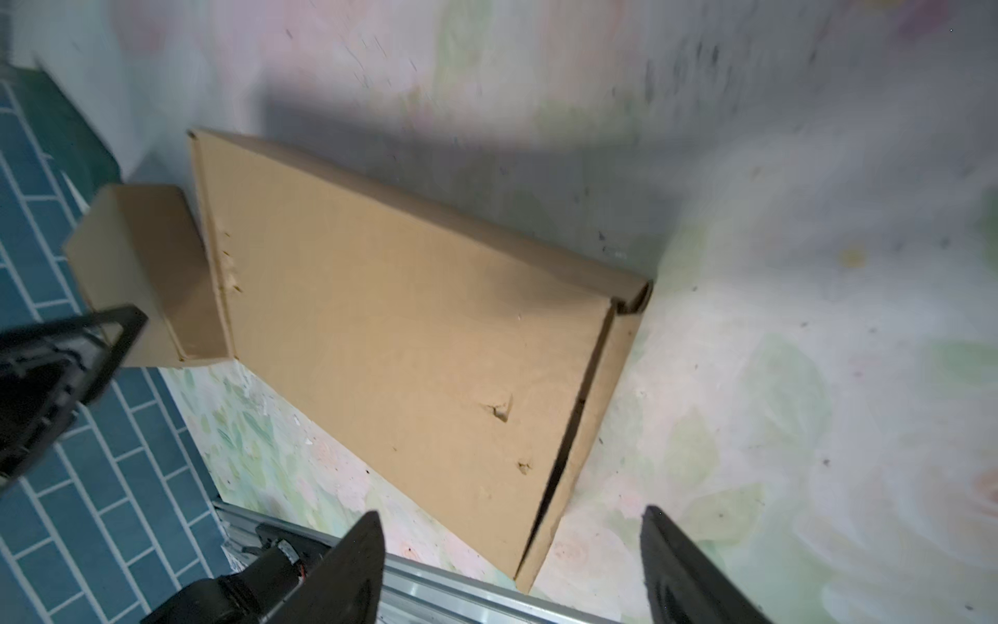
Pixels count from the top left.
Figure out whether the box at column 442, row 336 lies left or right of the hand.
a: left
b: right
a

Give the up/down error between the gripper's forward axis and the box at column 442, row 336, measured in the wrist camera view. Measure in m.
Up: 0.011 meters.

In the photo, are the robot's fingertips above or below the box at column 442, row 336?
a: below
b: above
a

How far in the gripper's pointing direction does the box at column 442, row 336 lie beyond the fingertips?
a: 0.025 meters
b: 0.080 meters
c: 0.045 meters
b

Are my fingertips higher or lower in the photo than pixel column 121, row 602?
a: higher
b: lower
a

